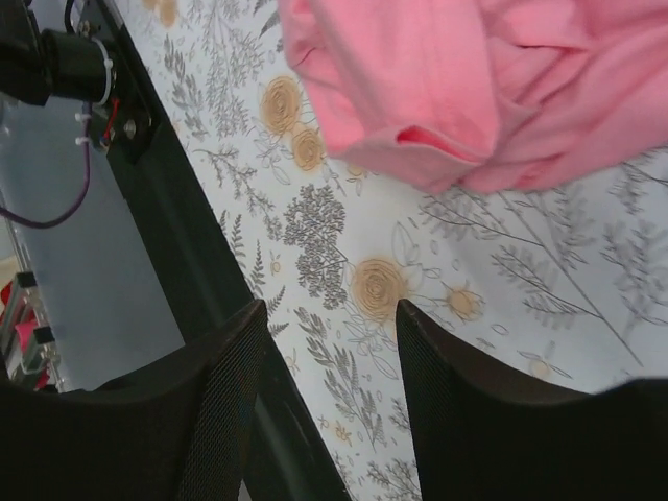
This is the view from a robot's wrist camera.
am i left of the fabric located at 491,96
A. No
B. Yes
B.
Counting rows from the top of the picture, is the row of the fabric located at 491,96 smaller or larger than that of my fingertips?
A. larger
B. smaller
B.
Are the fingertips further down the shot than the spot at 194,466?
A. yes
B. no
B.
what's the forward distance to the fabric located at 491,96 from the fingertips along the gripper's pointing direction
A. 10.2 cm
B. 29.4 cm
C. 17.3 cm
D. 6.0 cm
D.
